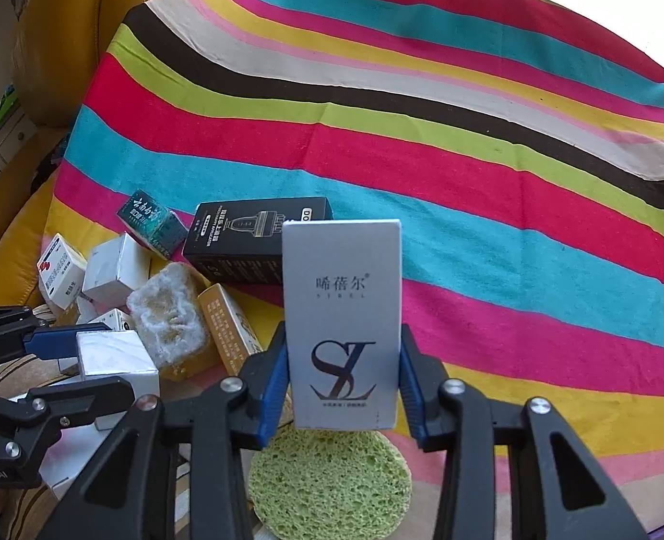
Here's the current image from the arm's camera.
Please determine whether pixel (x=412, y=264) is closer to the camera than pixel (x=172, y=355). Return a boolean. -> false
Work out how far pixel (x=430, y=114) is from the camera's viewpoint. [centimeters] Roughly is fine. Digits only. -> 25
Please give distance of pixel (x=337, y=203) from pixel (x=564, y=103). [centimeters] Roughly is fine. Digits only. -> 36
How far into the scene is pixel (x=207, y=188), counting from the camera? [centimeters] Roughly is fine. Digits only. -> 23
